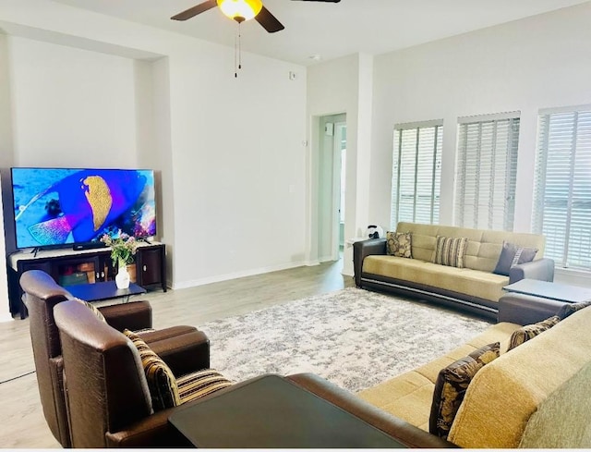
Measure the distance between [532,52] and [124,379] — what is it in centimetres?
523

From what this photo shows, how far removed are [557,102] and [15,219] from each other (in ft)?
19.4

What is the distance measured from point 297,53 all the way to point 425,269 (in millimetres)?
3569

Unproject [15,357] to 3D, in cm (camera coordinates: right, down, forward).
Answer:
(-229, 107, 336)

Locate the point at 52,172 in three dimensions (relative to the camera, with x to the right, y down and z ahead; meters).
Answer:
(-2.67, -0.59, 4.51)

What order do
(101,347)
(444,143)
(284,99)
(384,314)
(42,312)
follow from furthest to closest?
(284,99), (444,143), (384,314), (42,312), (101,347)

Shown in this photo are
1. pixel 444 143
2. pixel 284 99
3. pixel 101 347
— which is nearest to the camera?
pixel 101 347

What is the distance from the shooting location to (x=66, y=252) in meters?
4.59

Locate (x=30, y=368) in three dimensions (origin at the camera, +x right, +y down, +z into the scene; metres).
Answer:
(-2.03, 1.09, 3.16)

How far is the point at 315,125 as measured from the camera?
22.6ft

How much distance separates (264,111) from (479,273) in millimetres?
3799

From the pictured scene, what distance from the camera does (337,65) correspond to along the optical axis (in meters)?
6.28

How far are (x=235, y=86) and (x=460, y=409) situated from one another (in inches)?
215

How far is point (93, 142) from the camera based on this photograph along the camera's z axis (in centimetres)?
514

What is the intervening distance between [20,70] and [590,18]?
6.07 metres

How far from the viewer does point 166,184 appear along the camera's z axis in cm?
544

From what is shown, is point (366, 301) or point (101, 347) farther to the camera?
point (366, 301)

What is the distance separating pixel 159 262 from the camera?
527 cm

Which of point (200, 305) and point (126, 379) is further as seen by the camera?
point (200, 305)

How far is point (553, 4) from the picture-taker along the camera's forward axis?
4.27 metres

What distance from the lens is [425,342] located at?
3.68 metres

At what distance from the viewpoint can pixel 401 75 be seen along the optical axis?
5883 millimetres

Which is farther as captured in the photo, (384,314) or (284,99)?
(284,99)
